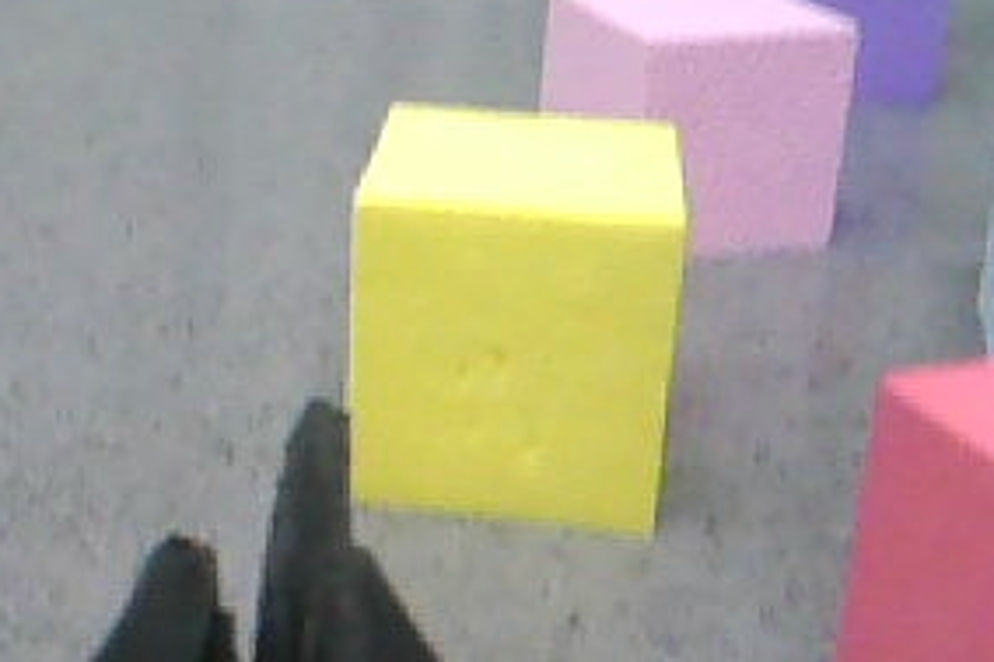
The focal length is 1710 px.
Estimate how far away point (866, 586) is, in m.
0.26
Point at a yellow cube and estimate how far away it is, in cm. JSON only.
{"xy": [523, 239], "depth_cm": 31.0}
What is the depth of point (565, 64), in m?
0.48
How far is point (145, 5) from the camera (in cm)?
72.9
